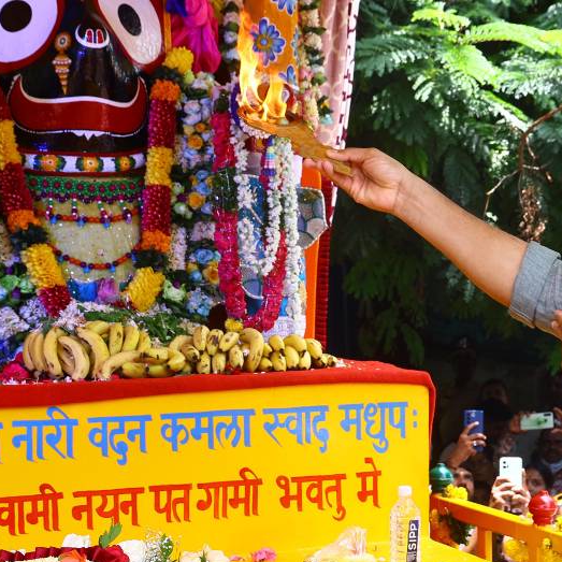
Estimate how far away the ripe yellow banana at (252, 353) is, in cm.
457.0
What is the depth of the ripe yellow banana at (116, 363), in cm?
435.2
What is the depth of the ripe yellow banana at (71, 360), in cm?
435.2
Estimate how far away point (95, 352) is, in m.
4.426
